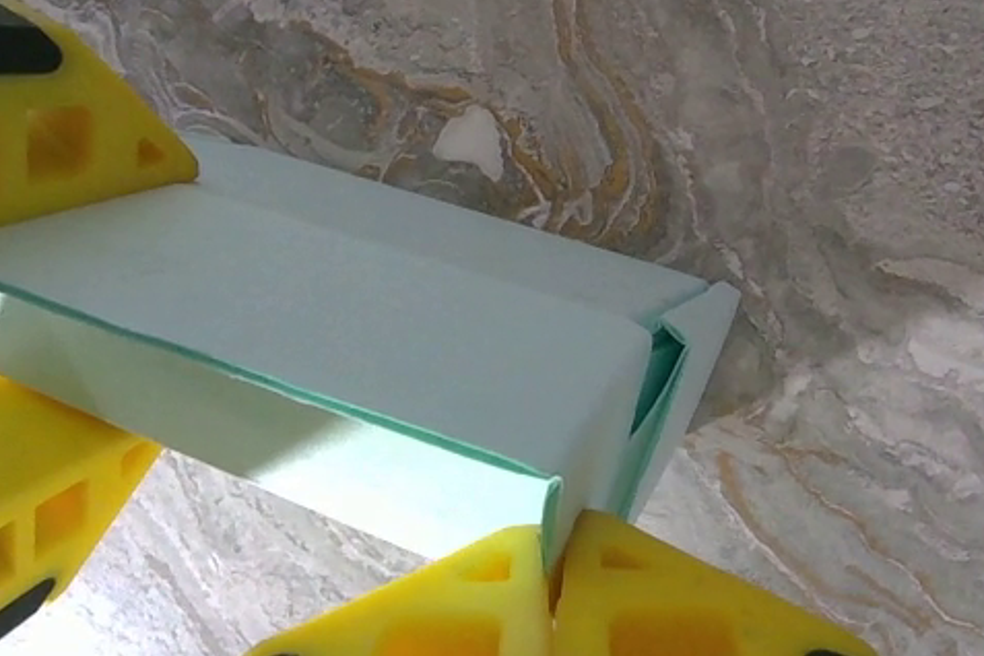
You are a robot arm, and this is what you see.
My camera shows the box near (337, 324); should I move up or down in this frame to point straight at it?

up

